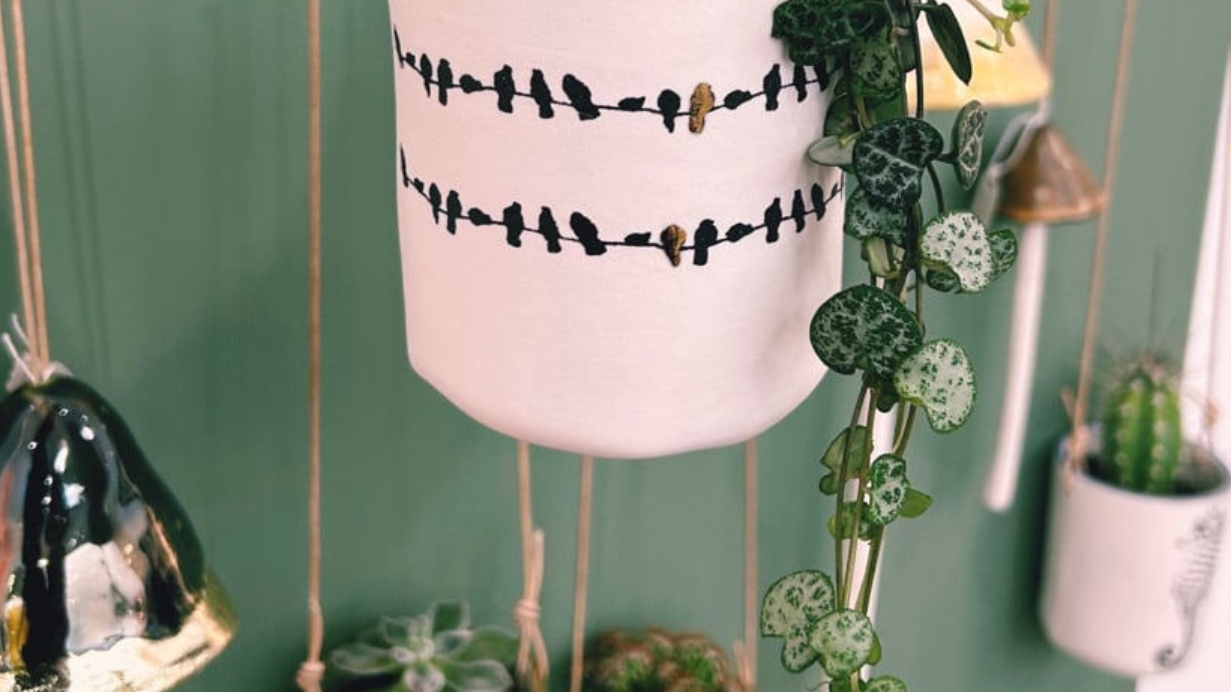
Give me the depth of the green leaf at pixel (863,330).

Around 16.5 inches.

Tell me the distance between the green leaf at pixel (863,330) and the spot at pixel (430,24).

Around 4.1 inches.

Say the depth of the spot at pixel (957,568).

Around 28.5 inches.

Please tell me the depth of the spot at pixel (487,308) as seen from the camera.

Around 16.9 inches.

Has the spot at pixel (740,212) got more than 42 inches of space between it and the camera? Return a boolean.

False

What's the z-distance of the spot at pixel (430,24) from the camera?

Around 16.7 inches.

